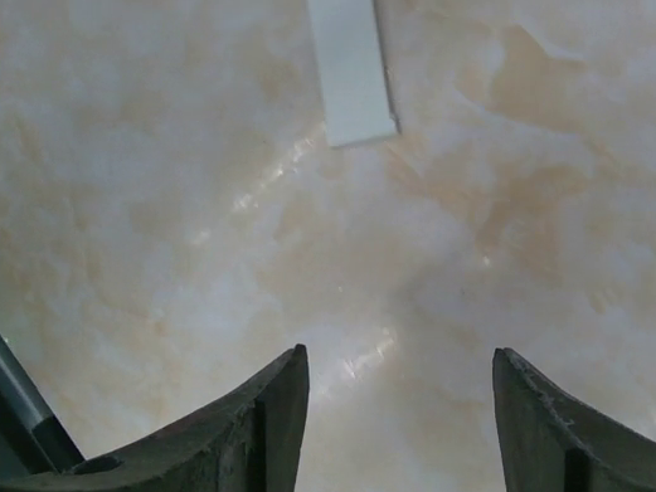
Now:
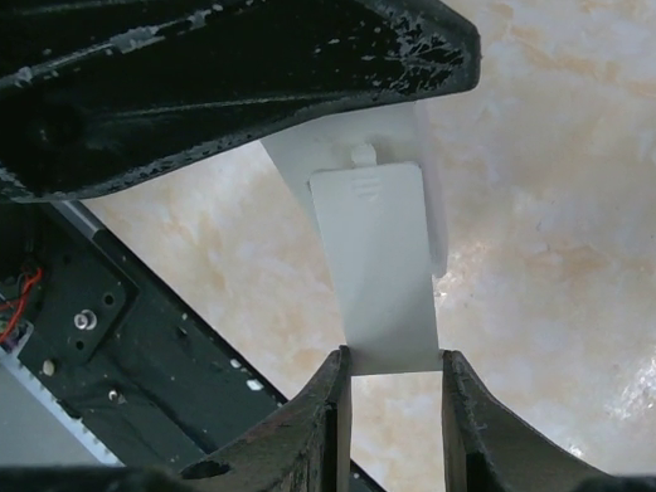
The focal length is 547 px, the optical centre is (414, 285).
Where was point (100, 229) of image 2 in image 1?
[45, 418]
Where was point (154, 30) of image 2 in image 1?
moved
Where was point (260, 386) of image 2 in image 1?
out of view
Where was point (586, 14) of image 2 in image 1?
out of view
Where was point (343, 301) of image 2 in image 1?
moved
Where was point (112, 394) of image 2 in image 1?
out of view
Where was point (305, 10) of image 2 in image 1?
moved
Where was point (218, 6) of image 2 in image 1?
moved
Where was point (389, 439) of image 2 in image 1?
out of view
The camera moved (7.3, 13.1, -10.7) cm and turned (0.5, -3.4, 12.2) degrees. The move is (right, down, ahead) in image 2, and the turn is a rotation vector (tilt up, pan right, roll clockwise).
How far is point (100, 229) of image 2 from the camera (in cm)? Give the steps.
In image 1: (45, 418)
Lens distortion: small
Corrected for the turn = (45, 418) rotated by (-0.5, 3.4, -12.2) degrees = (124, 487)
Parallax in y = 487 - 229 = 258 px
Pixels from centre = 487 - 285 = 202 px
Depth = (focal length * move down - pixels from centre * move ahead) / parallax = (547 * 13.1 - 202 * (-10.7)) / 258 = (7165.7 - (-2161.4)) / 258 = 9327.1 / 258 = 36.2 cm
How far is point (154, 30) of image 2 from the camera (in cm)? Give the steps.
In image 1: it moved, so can't triangulate
Depth: about 7.6 cm
